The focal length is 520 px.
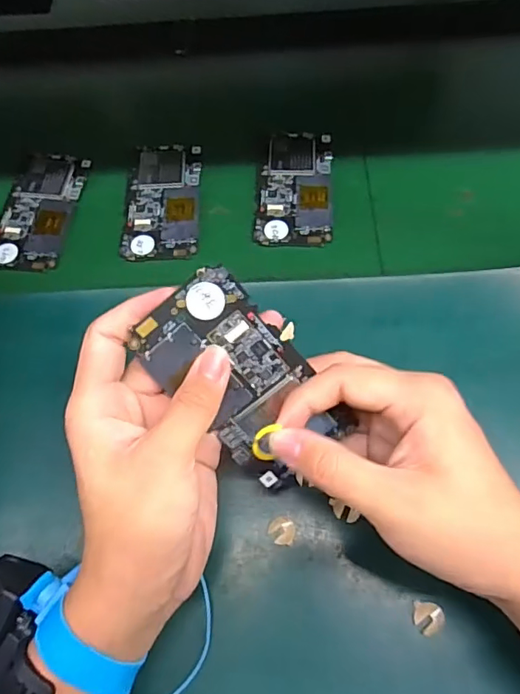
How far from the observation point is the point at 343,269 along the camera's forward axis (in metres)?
0.425

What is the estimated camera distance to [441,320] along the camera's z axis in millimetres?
390

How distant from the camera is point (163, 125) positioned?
2.122 ft

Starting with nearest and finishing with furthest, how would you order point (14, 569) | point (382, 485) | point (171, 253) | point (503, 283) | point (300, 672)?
point (382, 485)
point (14, 569)
point (300, 672)
point (503, 283)
point (171, 253)

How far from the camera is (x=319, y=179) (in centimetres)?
46.1

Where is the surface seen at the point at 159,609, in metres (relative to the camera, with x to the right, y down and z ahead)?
(-0.047, 0.124, 0.249)

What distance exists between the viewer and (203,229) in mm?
444

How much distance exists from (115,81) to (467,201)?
0.428 metres

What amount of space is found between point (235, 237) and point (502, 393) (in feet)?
0.788

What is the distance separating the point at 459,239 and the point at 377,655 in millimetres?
318

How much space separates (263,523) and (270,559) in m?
0.023

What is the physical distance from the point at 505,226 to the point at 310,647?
35.6 cm

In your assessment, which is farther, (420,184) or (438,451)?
(420,184)

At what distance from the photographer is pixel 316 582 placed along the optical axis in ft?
1.092

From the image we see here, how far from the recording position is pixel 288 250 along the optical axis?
434 mm

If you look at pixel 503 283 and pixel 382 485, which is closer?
pixel 382 485

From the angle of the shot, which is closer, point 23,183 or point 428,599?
point 428,599

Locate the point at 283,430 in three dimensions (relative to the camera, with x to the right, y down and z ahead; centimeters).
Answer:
(1.2, 4.3, 26.8)

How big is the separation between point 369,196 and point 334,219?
0.044m

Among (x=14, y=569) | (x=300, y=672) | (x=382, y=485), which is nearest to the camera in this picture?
(x=382, y=485)

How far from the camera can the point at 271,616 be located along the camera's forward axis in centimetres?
32.8

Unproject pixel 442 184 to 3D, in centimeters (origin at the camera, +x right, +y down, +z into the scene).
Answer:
(16.3, -14.5, 46.6)

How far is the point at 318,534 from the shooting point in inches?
13.44
